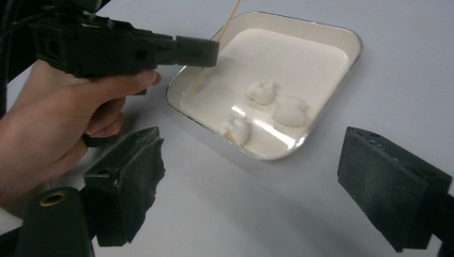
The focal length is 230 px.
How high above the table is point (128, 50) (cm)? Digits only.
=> 8.6
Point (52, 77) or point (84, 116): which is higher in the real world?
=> point (52, 77)
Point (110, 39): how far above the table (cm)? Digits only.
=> 9.8
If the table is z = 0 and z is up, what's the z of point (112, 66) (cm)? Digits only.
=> 8.4
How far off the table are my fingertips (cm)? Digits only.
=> 7.9
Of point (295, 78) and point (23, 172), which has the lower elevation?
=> point (295, 78)
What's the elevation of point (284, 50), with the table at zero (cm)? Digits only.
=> 0.0
